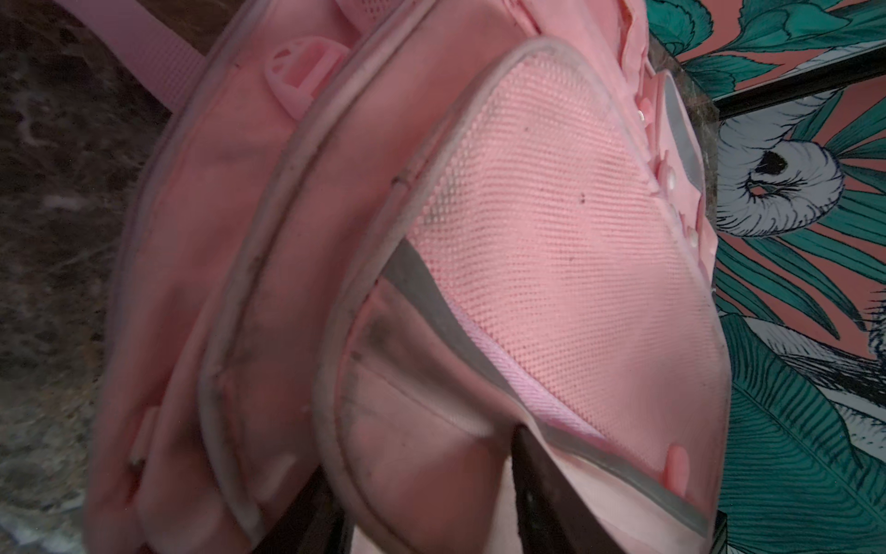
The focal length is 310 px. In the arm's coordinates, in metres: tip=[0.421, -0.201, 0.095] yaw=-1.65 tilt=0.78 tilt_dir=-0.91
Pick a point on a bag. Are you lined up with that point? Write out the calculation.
Bag: at (416, 258)
Spot straight below the gripper: (431, 447)
Offset right in the image ≈ -0.013 m
Offset up in the image ≈ 0.052 m
Image right, in the arm's axes = (cos(yaw), sin(yaw)) = (cos(-1.65), sin(-1.65)) = (-0.079, -0.997)
Image up, in the arm's axes = (-sin(yaw), cos(yaw)) = (0.997, -0.079)
Move = offset right × image right + offset up × image up = -0.013 × (-0.079, -0.997) + 0.052 × (0.997, -0.079) = (0.053, 0.009) m
Goal = tip + move = (0.421, -0.201) + (0.053, 0.009) = (0.474, -0.192) m
Distance to move = √(0.053² + 0.009²) = 0.054 m
Lined up (within 0.02 m)? 0.054 ≥ 0.02, so no
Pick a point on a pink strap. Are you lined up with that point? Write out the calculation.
Pink strap: at (164, 62)
Spot straight below the gripper: (431, 447)
Offset right in the image ≈ -0.069 m
Offset up in the image ≈ 0.122 m
Image right, in the arm's axes = (cos(yaw), sin(yaw)) = (cos(-1.65), sin(-1.65)) = (-0.079, -0.997)
Image up, in the arm's axes = (-sin(yaw), cos(yaw)) = (0.997, -0.079)
Move = offset right × image right + offset up × image up = -0.069 × (-0.079, -0.997) + 0.122 × (0.997, -0.079) = (0.127, 0.059) m
Goal = tip + move = (0.421, -0.201) + (0.127, 0.059) = (0.548, -0.142) m
Distance to move = √(0.127² + 0.059²) = 0.140 m
Lined up (within 0.02 m)? 0.140 ≥ 0.02, so no
